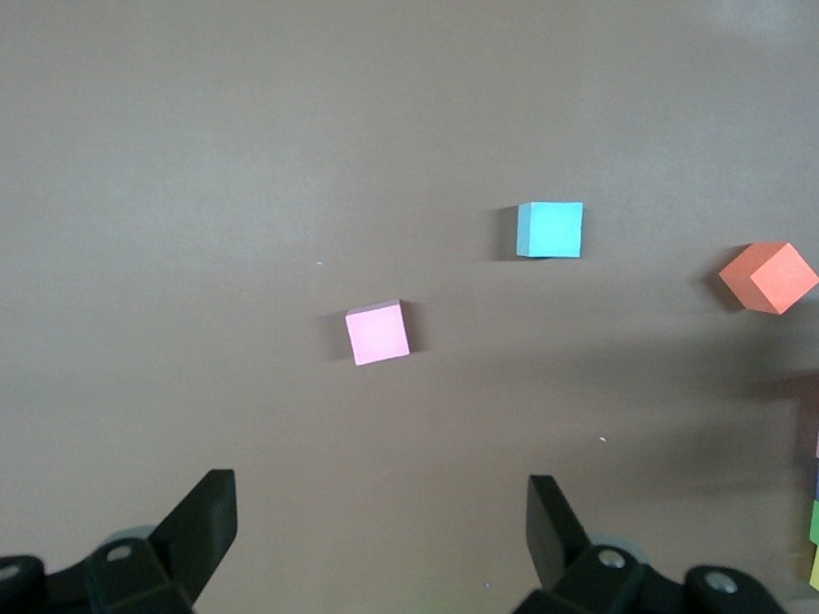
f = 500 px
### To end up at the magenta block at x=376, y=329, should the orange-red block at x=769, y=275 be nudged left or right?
Left

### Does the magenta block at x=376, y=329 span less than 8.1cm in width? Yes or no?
Yes

